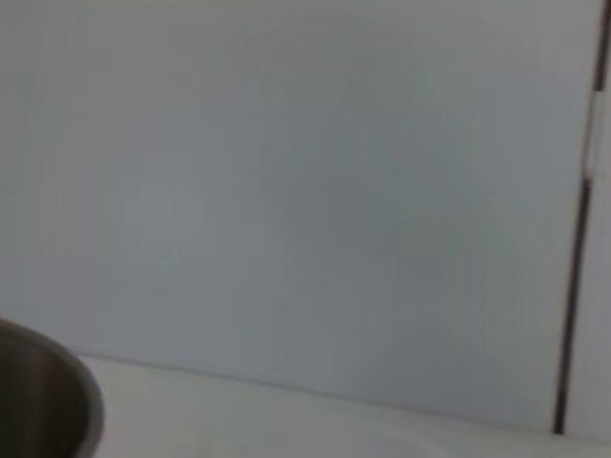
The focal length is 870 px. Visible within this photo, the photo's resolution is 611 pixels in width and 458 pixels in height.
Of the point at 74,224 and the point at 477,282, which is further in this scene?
the point at 74,224

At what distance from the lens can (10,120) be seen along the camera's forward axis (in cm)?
49.6

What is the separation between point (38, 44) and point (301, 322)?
0.20 meters

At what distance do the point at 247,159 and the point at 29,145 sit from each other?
0.13 meters

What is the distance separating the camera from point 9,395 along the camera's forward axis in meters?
0.23

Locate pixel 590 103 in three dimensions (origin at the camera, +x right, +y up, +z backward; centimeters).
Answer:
(12.9, 5.7, -39.2)

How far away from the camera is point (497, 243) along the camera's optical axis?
417mm

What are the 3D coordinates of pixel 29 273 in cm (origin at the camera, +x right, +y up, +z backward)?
(-15.5, -2.5, -50.8)

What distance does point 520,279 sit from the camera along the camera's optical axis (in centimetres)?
41.7

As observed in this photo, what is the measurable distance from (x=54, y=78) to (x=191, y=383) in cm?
17.9

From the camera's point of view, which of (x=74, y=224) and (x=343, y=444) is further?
(x=74, y=224)

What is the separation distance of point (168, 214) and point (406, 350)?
5.75 inches

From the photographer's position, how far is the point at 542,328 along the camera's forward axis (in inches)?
16.45

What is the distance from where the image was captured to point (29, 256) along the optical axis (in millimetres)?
507

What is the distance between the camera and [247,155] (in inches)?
17.81

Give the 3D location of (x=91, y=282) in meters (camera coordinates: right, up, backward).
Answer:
(-0.118, -0.030, -0.496)

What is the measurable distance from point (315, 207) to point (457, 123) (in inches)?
3.31

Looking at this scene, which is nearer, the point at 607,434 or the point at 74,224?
the point at 607,434

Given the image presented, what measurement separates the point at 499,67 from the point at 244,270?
0.551 ft

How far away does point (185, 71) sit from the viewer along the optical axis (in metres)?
0.46

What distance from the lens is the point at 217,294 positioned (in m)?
0.47
